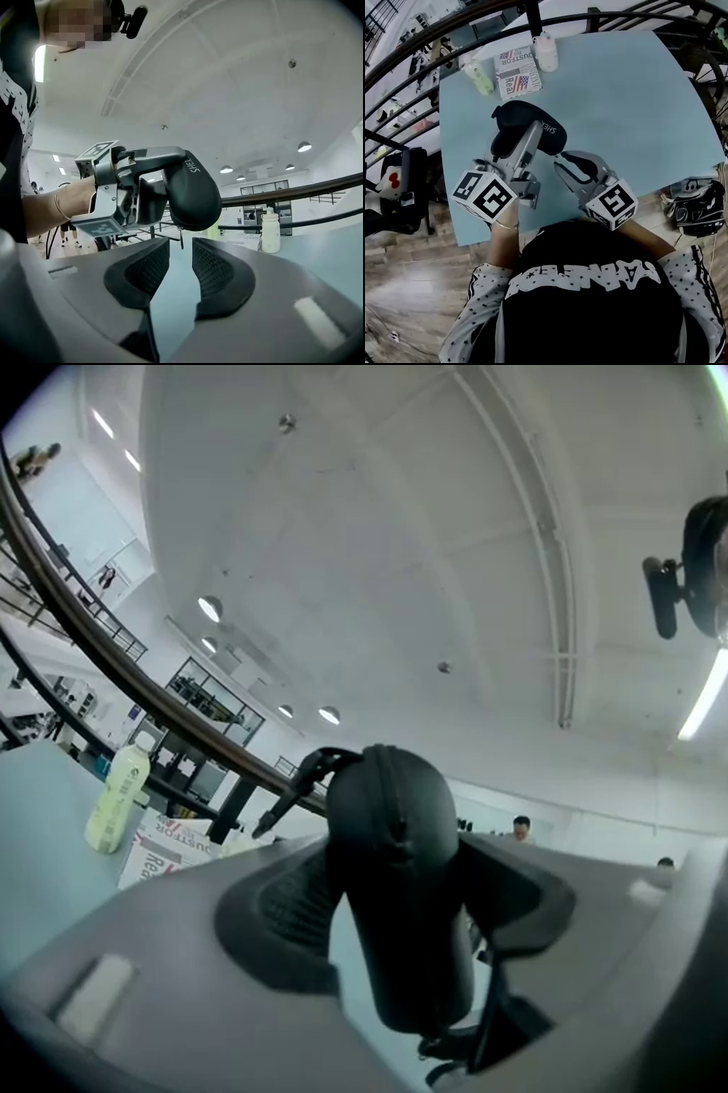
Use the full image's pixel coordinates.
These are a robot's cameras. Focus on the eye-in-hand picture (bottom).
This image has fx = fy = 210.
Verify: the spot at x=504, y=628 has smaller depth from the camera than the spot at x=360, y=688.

Yep.

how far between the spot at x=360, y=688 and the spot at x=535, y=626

3.96 m.

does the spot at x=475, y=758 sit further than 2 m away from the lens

Yep.

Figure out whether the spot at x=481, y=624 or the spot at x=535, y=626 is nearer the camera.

The spot at x=535, y=626.

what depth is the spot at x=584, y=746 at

2.19 m.

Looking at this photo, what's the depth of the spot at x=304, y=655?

5.29 m.

